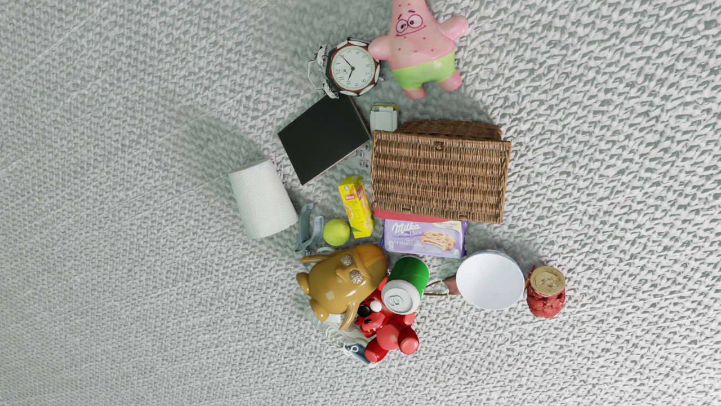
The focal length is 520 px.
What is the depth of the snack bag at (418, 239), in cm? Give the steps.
Endpoints: (381, 237), (464, 240)
Actual size: about 18.7 cm
Apparent size = sqrt((464 - 381)^2 + (240 - 237)^2) = 83 px
Distance from the camera = focal length * actual size / apparent size = 520 * 18.7 / 83 = 117.2 cm
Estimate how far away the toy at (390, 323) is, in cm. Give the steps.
Endpoints: (379, 285), (395, 349)
Actual size: about 16.3 cm
Apparent size = sqrt((395 - 379)^2 + (349 - 285)^2) = 66 px
Distance from the camera = focal length * actual size / apparent size = 520 * 16.3 / 66 = 128.4 cm
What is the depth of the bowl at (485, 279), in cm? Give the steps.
Endpoints: (456, 279), (524, 279)
Actual size: about 15.3 cm
Apparent size = 524 - 456 = 68 px
Distance from the camera = focal length * actual size / apparent size = 520 * 15.3 / 68 = 117.0 cm
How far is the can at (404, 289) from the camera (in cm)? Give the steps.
Endpoints: (419, 258), (392, 312)
Actual size: about 13.8 cm
Apparent size = sqrt((419 - 392)^2 + (312 - 258)^2) = 60 px
Distance from the camera = focal length * actual size / apparent size = 520 * 13.8 / 60 = 119.6 cm
